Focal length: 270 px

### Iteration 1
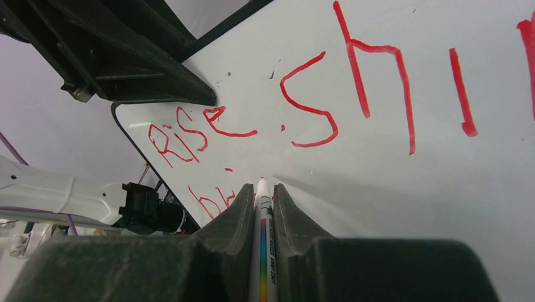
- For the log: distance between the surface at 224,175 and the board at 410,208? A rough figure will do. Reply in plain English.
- The board at 410,208 lies at a distance from the surface at 224,175 of about 15 centimetres.

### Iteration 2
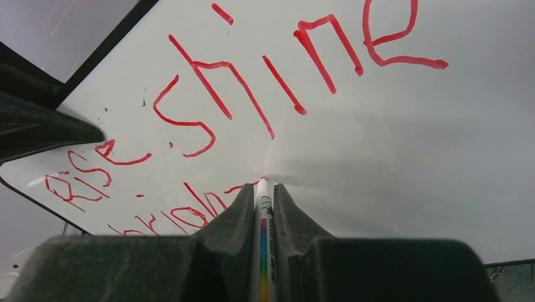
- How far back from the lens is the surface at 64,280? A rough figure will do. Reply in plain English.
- Along the camera's viewing axis, the surface at 64,280 is 3 centimetres out.

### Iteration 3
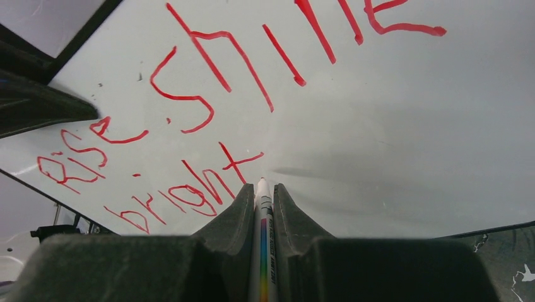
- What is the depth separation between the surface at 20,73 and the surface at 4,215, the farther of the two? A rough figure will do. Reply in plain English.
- With the surface at 20,73 set to zero depth, the surface at 4,215 sits at 48 centimetres.
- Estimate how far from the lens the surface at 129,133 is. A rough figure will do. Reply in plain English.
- Seen from the camera, the surface at 129,133 lies at a depth of 21 centimetres.
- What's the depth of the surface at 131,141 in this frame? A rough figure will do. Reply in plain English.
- The distance from the camera to the surface at 131,141 is 22 centimetres.
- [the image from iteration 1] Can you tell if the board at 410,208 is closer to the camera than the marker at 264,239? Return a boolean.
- False
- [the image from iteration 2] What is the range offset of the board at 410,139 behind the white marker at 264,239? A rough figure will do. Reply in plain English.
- Taking the white marker at 264,239 as the reference, the board at 410,139 is farther away by 6 centimetres.
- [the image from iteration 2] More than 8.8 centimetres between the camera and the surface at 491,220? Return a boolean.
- True
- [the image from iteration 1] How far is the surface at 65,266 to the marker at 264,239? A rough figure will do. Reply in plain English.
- The distance separating the surface at 65,266 and the marker at 264,239 is roughly 7 centimetres.
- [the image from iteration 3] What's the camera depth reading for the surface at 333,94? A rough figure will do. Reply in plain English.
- Along the camera's viewing axis, the surface at 333,94 is 16 centimetres out.
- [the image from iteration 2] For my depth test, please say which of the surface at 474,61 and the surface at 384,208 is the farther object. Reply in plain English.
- For the surface at 474,61 versus the surface at 384,208, the deeper object is the surface at 384,208.
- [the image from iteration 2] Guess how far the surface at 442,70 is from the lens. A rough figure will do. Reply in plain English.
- Measured from the camera, the surface at 442,70 is 13 centimetres away.
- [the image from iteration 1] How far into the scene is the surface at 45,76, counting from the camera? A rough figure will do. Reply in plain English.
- From the lens, the surface at 45,76 is about 61 centimetres away.
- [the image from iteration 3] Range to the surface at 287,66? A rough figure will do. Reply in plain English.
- The z-distance from the camera to the surface at 287,66 is 15 centimetres.
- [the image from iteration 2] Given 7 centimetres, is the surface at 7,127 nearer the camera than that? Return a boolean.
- False
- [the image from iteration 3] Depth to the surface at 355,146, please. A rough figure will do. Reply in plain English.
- The scene depth at the surface at 355,146 is 19 centimetres.
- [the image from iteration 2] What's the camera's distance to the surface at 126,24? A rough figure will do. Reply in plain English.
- The range from the camera to the surface at 126,24 is 14 centimetres.
